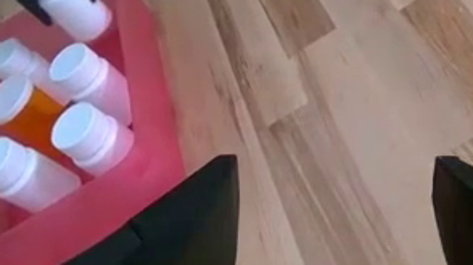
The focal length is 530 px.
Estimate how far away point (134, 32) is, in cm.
43.3
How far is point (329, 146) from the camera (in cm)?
33.9
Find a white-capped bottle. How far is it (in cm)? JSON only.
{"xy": [12, 61], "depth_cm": 43.2}
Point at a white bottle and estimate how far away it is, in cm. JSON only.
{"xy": [24, 179], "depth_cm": 37.0}
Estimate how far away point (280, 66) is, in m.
0.400
